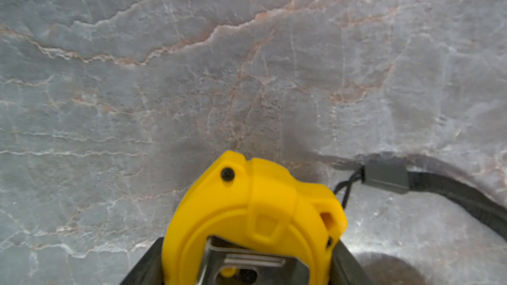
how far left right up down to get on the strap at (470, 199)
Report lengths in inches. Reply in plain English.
3.7 inches to the right and 0.7 inches up.
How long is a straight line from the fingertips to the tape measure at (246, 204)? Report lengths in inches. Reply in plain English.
Approximately 1.4 inches.
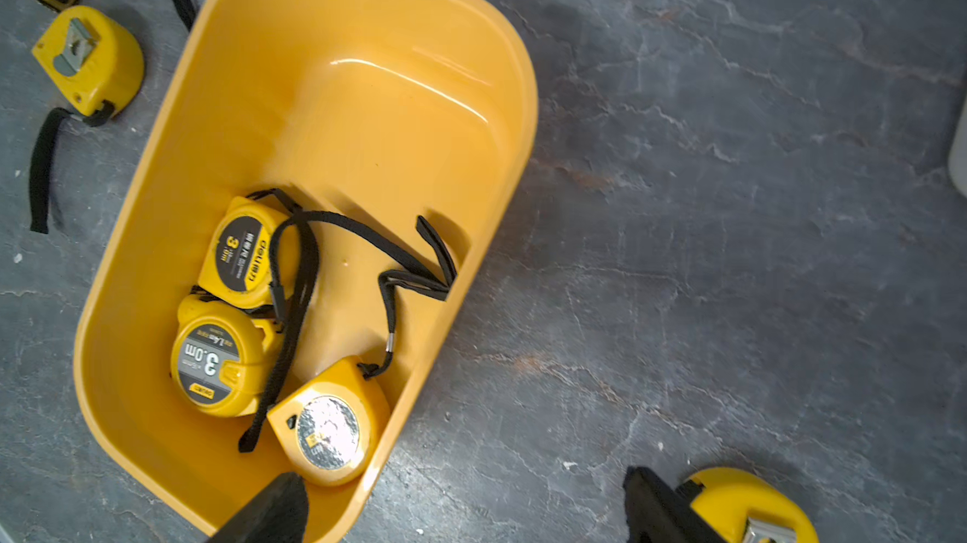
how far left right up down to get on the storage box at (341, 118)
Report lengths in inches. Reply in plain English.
3.0 inches to the left and 3.0 inches up.
